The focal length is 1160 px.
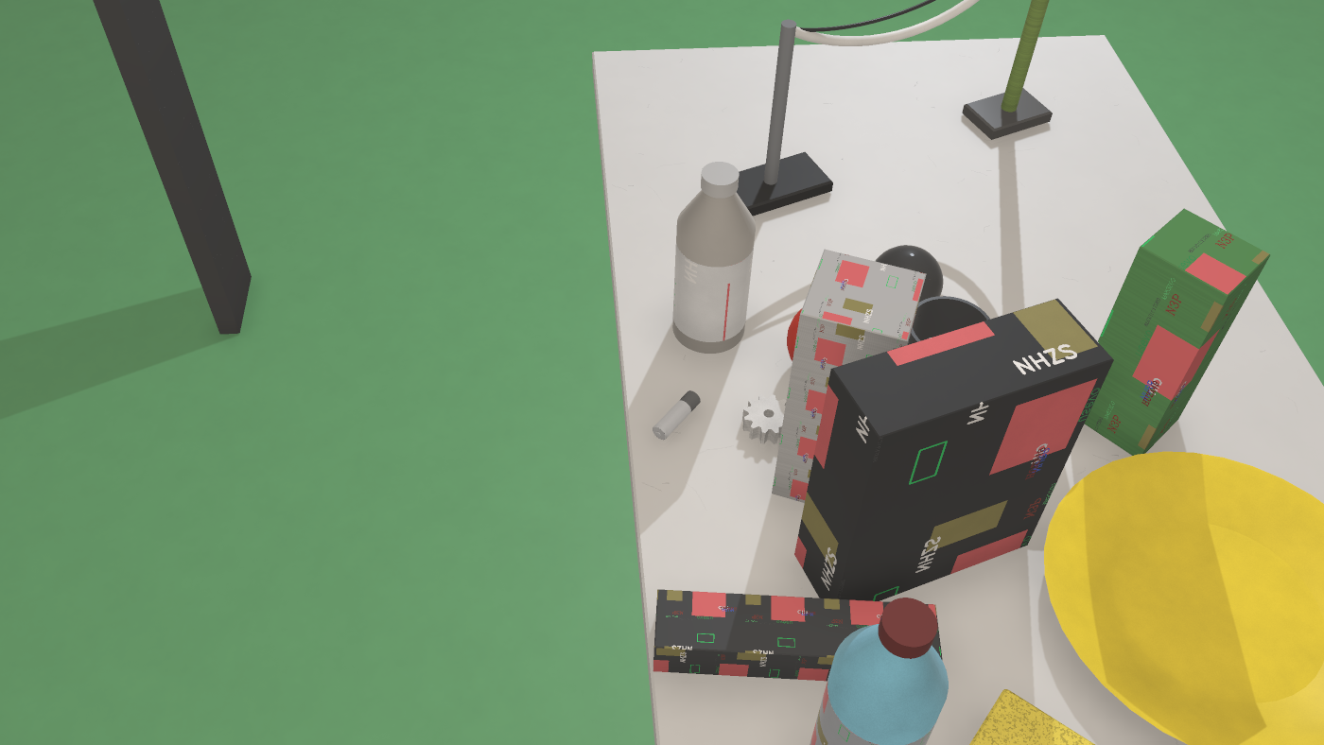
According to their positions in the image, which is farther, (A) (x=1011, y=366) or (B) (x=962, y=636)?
(B) (x=962, y=636)

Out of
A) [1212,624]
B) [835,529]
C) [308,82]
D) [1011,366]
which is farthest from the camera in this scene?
[308,82]

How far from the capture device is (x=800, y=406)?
84.2 cm

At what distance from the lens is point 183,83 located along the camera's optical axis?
1.984 meters

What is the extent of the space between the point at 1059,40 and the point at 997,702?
2.961 feet

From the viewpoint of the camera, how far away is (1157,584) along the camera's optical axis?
0.877 metres

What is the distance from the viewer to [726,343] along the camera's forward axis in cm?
102.6

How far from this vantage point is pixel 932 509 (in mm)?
791

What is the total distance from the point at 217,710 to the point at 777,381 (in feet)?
3.821

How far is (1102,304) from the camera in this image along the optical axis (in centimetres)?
108.3

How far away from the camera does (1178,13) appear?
3098mm

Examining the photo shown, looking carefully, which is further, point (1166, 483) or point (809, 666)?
point (1166, 483)

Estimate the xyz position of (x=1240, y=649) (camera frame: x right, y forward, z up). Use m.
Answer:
(0.421, 0.843, -0.201)

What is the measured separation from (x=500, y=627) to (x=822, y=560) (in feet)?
3.597

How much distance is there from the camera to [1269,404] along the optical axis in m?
1.006

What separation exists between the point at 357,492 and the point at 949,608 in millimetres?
1358

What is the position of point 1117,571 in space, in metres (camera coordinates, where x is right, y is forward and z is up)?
(0.348, 0.884, -0.152)

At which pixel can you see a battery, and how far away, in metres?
[676,415], 0.965 metres
